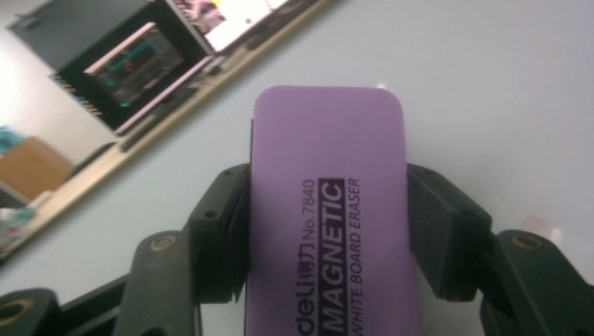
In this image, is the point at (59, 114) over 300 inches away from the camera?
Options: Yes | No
No
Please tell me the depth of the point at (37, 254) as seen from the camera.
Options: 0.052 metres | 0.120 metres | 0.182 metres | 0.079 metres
0.120 metres
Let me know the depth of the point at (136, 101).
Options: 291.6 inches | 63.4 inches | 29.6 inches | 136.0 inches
63.4 inches
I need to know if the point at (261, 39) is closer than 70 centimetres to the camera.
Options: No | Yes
No
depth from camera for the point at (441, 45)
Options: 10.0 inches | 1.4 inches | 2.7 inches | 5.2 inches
5.2 inches
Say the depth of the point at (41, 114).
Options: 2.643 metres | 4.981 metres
2.643 metres
